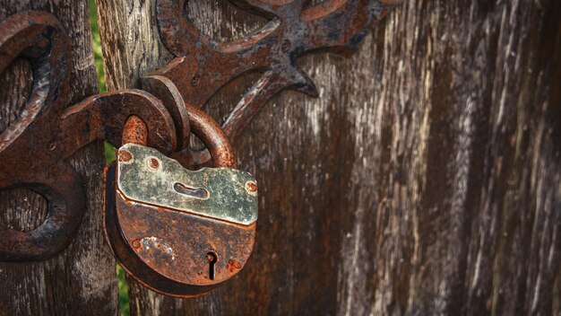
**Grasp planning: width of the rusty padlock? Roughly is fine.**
~0.08 meters

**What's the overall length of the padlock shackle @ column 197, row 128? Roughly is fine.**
~0.06 meters

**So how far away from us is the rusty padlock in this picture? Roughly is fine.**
~0.46 meters

